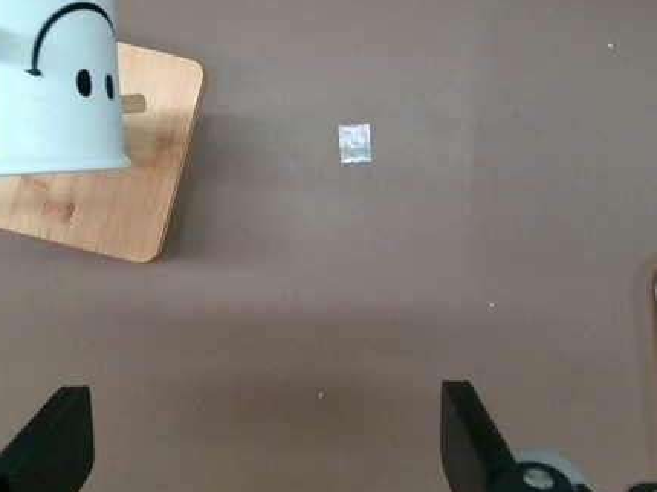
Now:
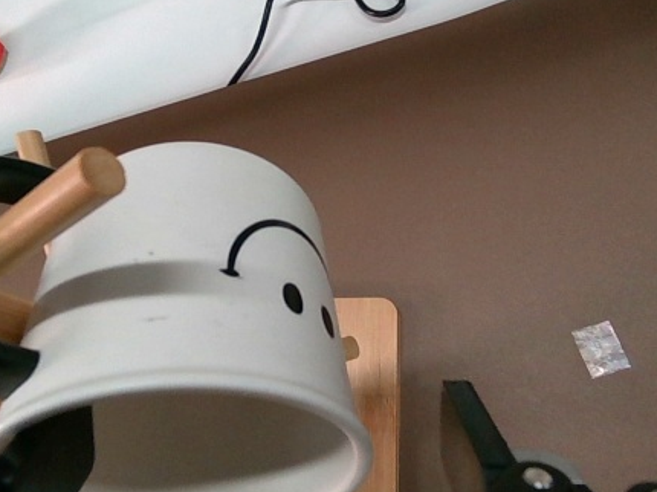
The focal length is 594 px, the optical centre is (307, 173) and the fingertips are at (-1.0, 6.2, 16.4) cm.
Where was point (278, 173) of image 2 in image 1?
out of view
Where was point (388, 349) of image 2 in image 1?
[188, 105]
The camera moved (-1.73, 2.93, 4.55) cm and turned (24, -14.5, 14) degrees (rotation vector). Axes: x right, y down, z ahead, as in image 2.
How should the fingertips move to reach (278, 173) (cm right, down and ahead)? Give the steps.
Match in image 1: out of view, so can't triangulate
Estimated depth: about 18.0 cm
Right of the camera = (x - centre x) * depth / focal length = (278 - 307) * 18.0 / 594 = -0.9 cm
Down from the camera = (y - centre y) * depth / focal length = (173 - 173) * 18.0 / 594 = 0.0 cm
From the fingertips = (right, down, depth) - fingertips = (-0.9, 0.0, 18.0) - (-1.0, 6.2, 16.4) = (0.1, -6.2, 1.6) cm
Is that point where the fingertips would close? no
